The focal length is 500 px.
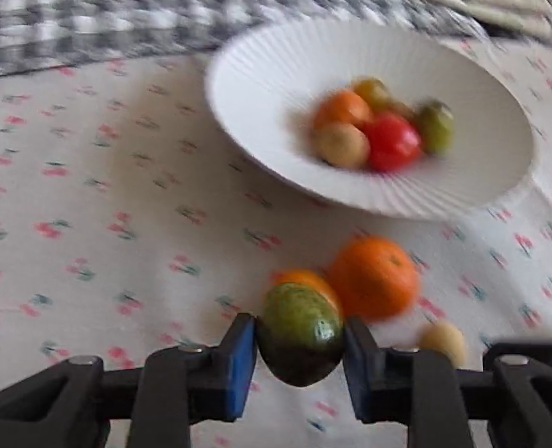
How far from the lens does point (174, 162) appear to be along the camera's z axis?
0.299 m

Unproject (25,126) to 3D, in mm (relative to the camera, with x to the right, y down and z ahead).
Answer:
(-175, -66, 312)

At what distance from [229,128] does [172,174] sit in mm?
51

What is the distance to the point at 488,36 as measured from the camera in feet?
1.495

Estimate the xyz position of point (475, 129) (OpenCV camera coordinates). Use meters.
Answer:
(0.138, -0.065, 0.322)

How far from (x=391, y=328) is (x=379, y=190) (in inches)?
3.27

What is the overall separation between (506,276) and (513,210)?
2.41 inches

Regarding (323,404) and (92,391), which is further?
(323,404)

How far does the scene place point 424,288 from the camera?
0.838ft

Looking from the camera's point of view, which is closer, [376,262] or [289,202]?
[376,262]

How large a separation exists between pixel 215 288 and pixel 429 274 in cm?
11.5

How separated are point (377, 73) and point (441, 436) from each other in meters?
0.328

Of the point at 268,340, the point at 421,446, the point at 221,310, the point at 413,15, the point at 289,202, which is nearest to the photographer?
the point at 421,446

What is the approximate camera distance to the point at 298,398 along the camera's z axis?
20.8 cm

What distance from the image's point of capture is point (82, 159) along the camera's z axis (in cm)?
29.5

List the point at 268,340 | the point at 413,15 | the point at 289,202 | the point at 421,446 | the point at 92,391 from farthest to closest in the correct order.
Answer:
the point at 413,15
the point at 289,202
the point at 268,340
the point at 92,391
the point at 421,446

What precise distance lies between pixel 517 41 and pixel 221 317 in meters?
0.425

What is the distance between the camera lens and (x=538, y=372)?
86mm

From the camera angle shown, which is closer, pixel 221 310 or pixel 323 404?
pixel 323 404

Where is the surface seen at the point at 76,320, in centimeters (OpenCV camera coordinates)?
(-9.5, 4.6, 22.2)

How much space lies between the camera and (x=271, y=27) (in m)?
0.351

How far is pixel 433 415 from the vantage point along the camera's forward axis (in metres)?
0.076

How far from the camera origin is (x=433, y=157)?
31.3 cm
